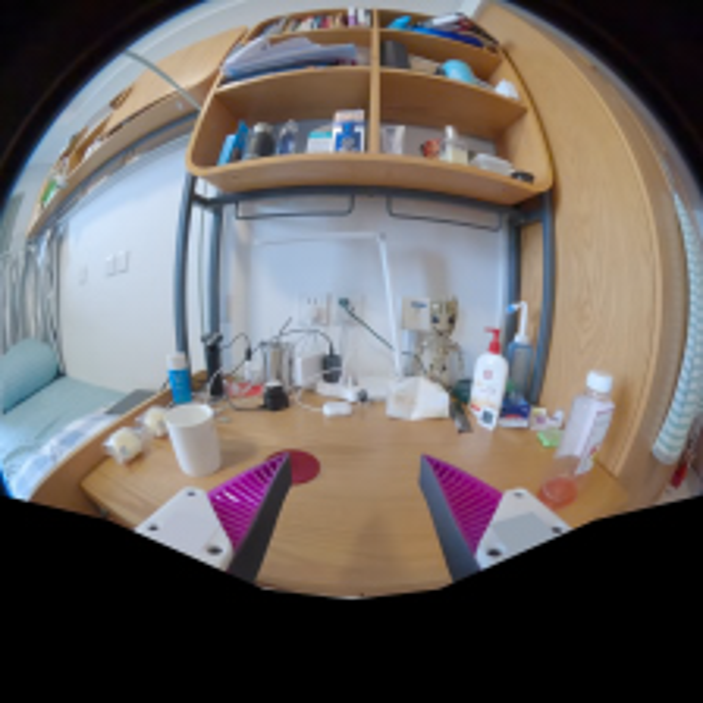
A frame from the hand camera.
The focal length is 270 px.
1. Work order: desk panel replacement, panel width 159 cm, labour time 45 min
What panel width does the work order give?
159 cm
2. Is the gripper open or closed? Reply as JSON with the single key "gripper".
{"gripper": "open"}
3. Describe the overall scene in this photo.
A wide fisheye view shows a cluttered wooden desk with a cup, bottles, cables and small items against a white wall. Wooden shelves holding books and containers are mounted above it, and a bed with light blue-green bedding is on the left. Two gripper fingers with purple ridged inner parts reach in from the bottom.
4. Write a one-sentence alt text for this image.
Fisheye view of a gripper with purple ridged fingers over a cluttered wooden desk beneath wooden shelves.
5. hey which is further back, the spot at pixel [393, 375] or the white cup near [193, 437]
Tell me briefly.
The spot at pixel [393, 375] is more distant.
